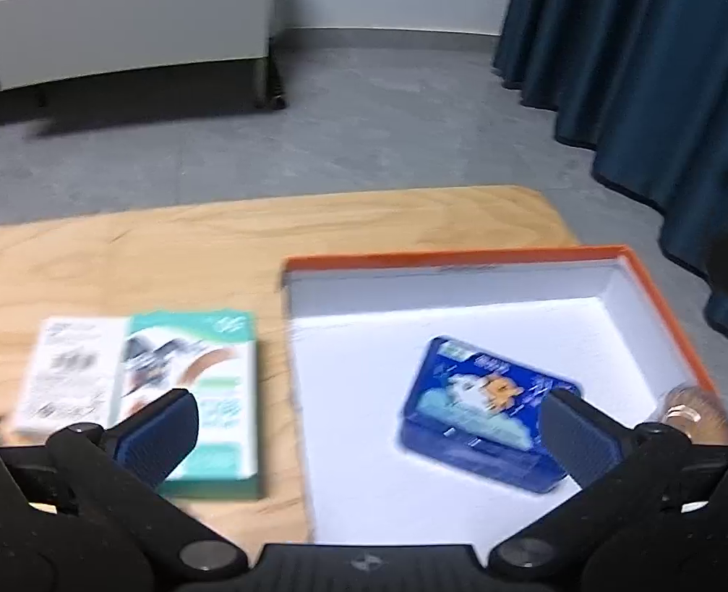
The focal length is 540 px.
Work out how far the blue floss case at (481, 416) is from the camera's viewpoint.
Options: 246 mm | 122 mm
246 mm

How far does the spot at (69, 364) sit from the teal-and-white carton at (219, 404)?
Options: 42 mm | 60 mm | 87 mm | 127 mm
87 mm

Of the teal-and-white carton at (219, 404) and the spot at (682, 296), is the latter farther from the camera?
Options: Yes | No
Yes

For the bench at (199, 247) and the spot at (465, 87), which is farther from the camera?
Options: the bench at (199, 247) | the spot at (465, 87)
the spot at (465, 87)

Guess how far the spot at (69, 364) is from the lens.
Options: 249 mm | 133 mm
249 mm

dist the bench at (199, 247) to the blue floss case at (481, 416)?
Options: 142 mm | 219 mm
219 mm

Tell me the distance from the camera to the spot at (530, 1).
Options: 1235 mm | 2553 mm
1235 mm

Can you tell me whether the spot at (241, 504) or the spot at (682, 234) is closer to the camera?
Options: the spot at (241, 504) | the spot at (682, 234)
the spot at (241, 504)

